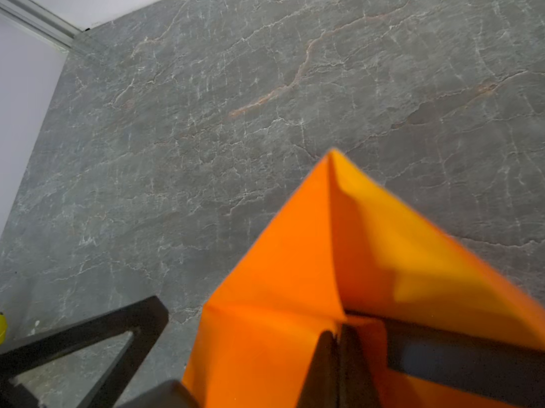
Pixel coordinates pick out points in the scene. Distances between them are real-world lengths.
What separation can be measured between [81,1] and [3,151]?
0.804 ft

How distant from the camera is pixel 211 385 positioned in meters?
0.120

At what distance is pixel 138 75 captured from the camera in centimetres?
47.4

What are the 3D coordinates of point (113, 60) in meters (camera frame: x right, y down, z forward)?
(-0.226, -0.200, 0.524)

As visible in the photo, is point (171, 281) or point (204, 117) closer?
point (171, 281)

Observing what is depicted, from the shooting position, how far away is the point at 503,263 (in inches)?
7.15

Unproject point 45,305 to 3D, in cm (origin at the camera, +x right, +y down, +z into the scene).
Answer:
(-24.9, 10.2, 45.9)

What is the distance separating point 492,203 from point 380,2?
0.190 meters

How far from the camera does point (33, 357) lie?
170 millimetres

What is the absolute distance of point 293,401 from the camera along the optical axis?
10.3 cm

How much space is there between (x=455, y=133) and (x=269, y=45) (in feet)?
0.700

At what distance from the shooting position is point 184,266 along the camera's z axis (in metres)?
0.339

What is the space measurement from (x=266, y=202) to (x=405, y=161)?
0.124 meters

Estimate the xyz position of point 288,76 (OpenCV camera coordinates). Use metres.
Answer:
(0.017, -0.116, 0.314)

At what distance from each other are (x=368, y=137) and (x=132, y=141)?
30.8cm

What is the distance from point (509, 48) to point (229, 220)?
0.850 ft

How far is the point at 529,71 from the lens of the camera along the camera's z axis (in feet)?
0.616

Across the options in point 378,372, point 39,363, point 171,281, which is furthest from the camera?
point 171,281

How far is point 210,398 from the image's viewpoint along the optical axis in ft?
0.388

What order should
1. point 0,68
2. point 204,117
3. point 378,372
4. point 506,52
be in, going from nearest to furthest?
point 378,372 < point 506,52 < point 204,117 < point 0,68

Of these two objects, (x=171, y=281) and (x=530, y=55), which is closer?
(x=530, y=55)

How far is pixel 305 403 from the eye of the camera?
0.235ft

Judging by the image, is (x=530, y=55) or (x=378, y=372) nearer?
(x=378, y=372)
